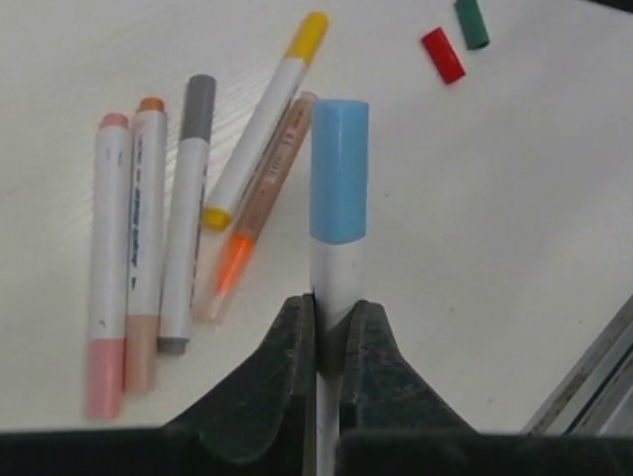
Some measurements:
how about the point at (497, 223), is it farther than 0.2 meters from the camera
Yes.

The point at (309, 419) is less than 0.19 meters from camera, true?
Yes.

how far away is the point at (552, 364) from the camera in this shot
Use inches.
13.8 inches.

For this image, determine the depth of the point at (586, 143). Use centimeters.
39.1 centimeters.

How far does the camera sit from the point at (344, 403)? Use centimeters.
8.6 centimeters.

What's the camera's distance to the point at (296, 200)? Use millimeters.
302 millimeters.

